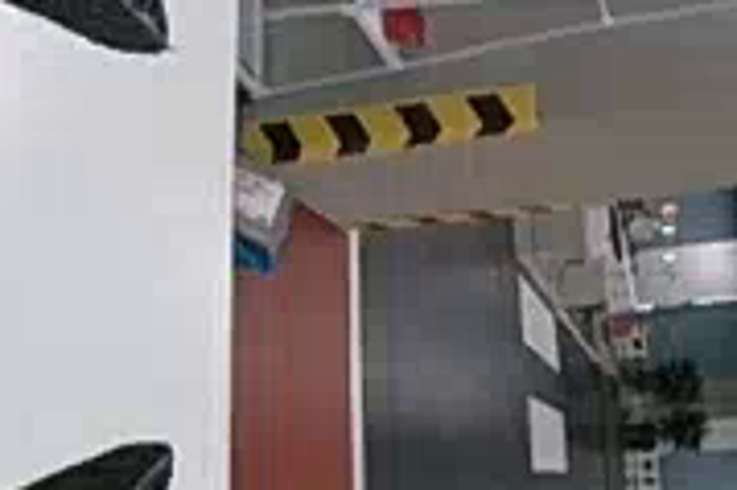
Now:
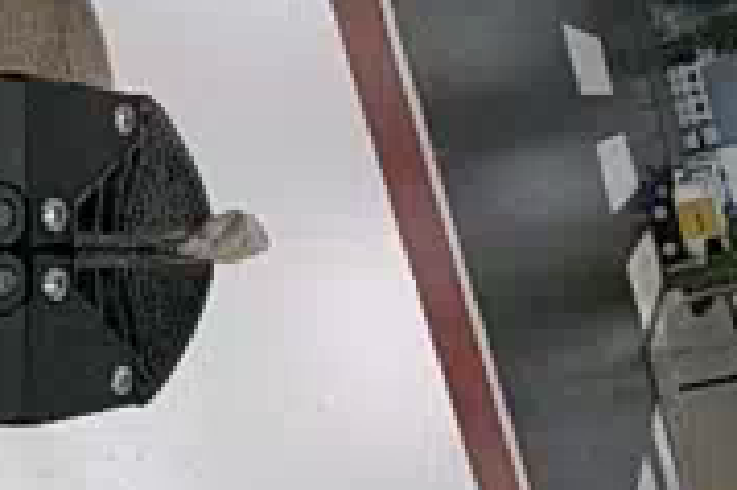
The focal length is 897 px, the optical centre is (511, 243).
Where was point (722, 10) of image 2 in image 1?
[687, 406]
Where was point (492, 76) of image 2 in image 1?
[445, 444]
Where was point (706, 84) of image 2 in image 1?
[660, 474]
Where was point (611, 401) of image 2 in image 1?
out of view
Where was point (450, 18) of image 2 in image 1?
[417, 382]
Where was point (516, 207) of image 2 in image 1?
out of view
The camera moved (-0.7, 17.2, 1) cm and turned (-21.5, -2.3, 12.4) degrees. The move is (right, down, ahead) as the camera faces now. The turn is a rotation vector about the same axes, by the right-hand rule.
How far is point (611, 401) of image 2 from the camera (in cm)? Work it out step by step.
In image 1: out of view, so can't triangulate
Depth by eye: about 512.0 cm
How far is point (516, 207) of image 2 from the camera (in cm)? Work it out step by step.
In image 1: out of view, so can't triangulate
Depth by eye: about 420.0 cm
